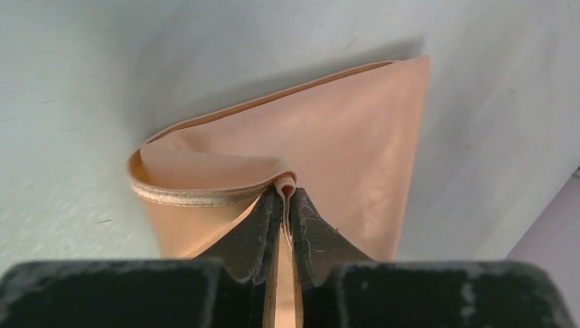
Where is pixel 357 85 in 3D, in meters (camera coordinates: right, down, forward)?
(0.038, -0.044, 0.207)

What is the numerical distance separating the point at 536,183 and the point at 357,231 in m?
0.515

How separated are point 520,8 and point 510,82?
81 millimetres

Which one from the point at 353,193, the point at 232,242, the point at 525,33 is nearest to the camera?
the point at 232,242

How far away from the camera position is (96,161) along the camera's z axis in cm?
14.7

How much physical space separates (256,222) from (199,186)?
41mm

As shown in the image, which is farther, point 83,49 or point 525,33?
point 525,33

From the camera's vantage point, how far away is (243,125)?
0.177m

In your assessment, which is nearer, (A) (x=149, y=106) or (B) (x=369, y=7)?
(A) (x=149, y=106)

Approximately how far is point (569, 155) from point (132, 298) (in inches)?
33.02

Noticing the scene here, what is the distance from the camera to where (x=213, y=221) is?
0.444ft

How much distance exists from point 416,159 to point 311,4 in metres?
0.187

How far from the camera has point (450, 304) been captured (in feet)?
0.104

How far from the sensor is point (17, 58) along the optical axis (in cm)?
11.4

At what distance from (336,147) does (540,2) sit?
238mm

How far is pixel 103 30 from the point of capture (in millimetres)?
125

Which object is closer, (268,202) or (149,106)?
(268,202)

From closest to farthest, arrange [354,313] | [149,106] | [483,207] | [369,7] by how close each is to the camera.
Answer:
[354,313], [149,106], [369,7], [483,207]

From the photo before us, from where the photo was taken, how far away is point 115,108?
0.141 meters

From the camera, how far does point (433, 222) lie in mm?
417

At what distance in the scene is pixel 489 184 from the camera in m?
0.470

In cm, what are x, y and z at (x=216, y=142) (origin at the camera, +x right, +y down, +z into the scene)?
(-3.5, -1.0, 17.2)

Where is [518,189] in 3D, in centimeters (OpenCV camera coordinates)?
(35.7, 3.9, 57.2)
